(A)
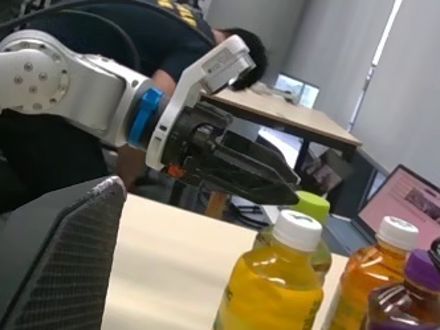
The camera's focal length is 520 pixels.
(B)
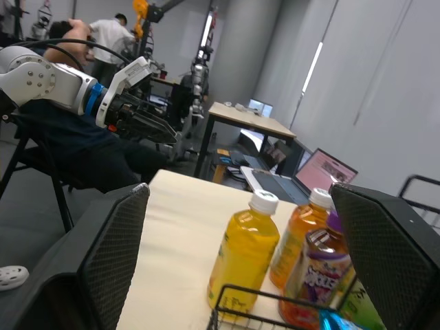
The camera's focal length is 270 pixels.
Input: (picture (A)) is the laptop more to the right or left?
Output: right
